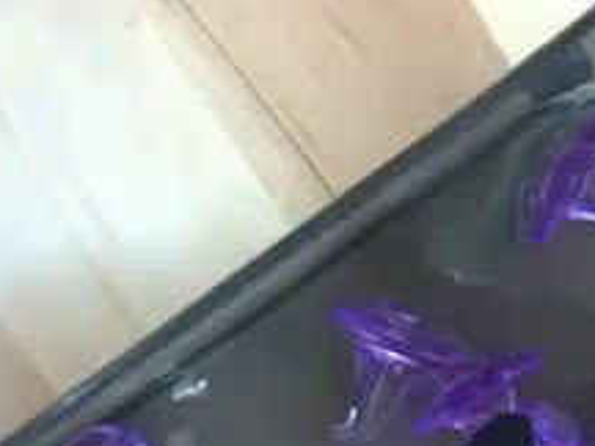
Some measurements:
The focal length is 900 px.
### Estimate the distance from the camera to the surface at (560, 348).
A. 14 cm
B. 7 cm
A

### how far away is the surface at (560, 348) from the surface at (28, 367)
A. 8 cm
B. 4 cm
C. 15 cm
A

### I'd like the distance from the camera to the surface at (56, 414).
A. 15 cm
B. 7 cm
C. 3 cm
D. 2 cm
A

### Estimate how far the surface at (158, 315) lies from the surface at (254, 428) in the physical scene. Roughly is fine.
2 cm

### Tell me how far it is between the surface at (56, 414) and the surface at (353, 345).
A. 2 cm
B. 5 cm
B

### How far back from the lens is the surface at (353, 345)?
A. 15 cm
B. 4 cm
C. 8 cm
A

